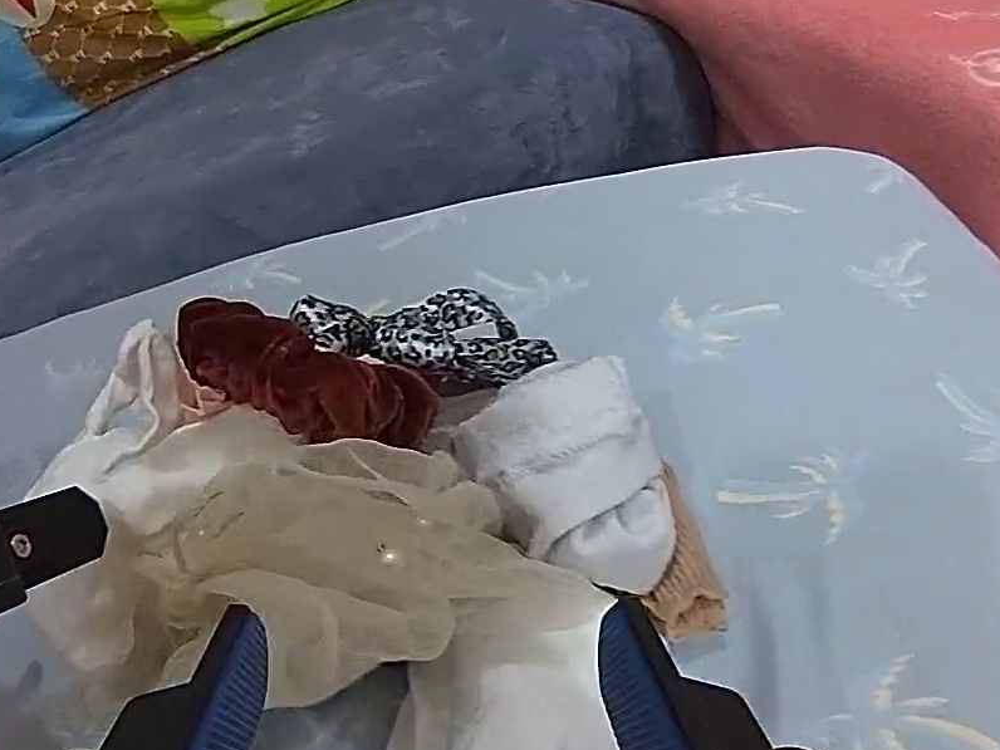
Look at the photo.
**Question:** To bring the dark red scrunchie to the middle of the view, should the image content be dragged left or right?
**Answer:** Right.

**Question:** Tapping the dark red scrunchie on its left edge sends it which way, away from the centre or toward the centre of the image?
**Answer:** Toward the centre.

